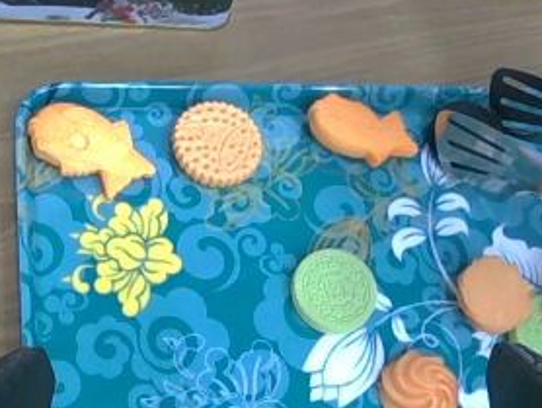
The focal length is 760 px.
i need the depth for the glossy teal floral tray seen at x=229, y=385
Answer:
35.6 centimetres
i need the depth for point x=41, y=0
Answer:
40.1 centimetres
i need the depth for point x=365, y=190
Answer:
41.9 centimetres
